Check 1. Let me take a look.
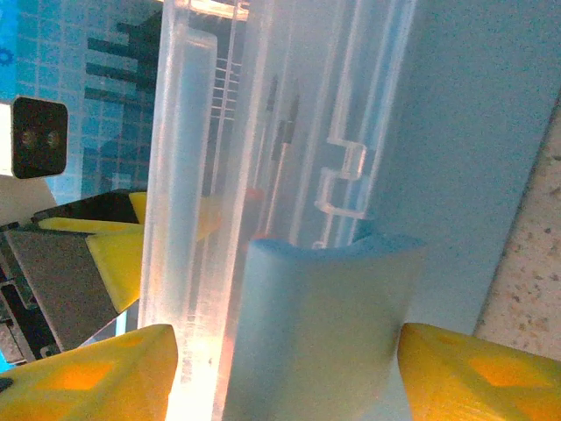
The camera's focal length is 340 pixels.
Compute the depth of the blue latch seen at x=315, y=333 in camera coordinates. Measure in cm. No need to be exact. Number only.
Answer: 7
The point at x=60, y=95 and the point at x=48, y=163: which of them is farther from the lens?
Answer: point at x=60, y=95
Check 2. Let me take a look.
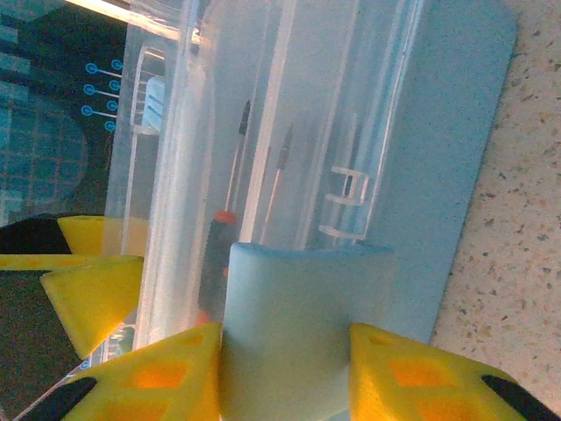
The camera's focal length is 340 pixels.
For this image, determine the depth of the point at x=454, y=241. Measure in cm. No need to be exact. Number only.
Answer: 15
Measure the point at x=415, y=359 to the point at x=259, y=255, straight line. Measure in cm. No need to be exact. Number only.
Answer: 4
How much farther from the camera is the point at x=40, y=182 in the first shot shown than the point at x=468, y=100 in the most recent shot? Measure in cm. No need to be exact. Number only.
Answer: 7
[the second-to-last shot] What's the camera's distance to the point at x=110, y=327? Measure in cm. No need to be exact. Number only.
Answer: 14
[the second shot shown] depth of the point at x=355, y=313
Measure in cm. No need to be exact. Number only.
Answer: 9
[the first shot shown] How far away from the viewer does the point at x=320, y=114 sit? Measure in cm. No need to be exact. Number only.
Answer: 9
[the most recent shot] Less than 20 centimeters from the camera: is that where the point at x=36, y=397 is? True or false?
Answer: true
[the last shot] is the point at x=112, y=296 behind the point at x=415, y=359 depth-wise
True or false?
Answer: true
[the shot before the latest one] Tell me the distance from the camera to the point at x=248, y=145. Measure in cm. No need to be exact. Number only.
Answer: 9
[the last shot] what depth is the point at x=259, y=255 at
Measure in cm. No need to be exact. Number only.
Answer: 7
